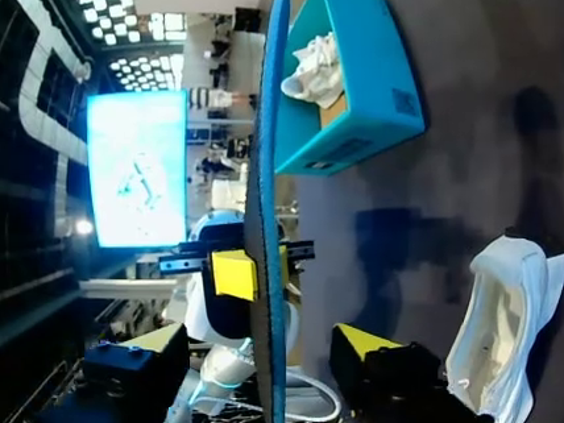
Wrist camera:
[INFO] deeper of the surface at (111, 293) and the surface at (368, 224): The surface at (111, 293)
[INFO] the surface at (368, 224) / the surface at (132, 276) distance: 6.4 meters
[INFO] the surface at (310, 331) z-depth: 0.8 meters
